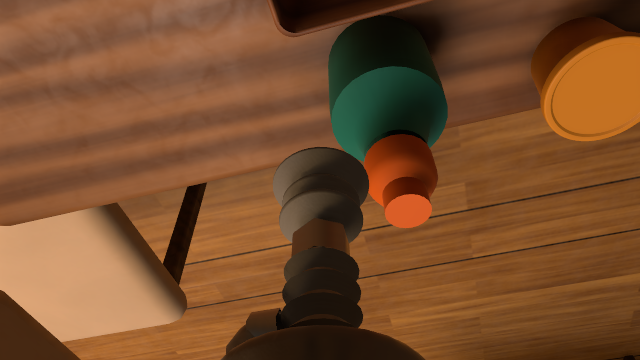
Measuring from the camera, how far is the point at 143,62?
0.435 metres

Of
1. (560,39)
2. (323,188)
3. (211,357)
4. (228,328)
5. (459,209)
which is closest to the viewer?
(323,188)

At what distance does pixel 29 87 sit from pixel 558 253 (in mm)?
1816

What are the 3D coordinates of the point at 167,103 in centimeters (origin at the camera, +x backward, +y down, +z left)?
(-46.2, -7.3, 14.6)

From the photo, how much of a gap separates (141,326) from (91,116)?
830 mm

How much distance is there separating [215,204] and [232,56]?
4.101 feet

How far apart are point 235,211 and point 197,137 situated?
1190mm

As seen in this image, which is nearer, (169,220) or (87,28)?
(87,28)

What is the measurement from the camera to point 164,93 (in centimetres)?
45.5

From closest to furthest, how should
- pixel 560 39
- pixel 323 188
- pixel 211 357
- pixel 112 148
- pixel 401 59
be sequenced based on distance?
pixel 323 188
pixel 401 59
pixel 560 39
pixel 112 148
pixel 211 357

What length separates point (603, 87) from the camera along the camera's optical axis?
0.381m

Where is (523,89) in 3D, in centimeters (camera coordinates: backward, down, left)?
(-45.3, -8.5, -19.1)

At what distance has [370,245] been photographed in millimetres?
1768

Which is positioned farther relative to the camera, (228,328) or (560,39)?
(228,328)

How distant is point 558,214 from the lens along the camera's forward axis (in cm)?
167.0

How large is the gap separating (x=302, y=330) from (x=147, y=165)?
0.477 m

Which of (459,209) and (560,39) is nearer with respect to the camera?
(560,39)

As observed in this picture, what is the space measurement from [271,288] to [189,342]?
55.6 centimetres

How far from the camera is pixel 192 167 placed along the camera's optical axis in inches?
20.17

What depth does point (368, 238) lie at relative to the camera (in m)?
1.744

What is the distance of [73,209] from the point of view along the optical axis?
55.3cm

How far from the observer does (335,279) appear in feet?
0.307

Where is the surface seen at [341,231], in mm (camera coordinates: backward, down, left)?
(-106, 11, -5)
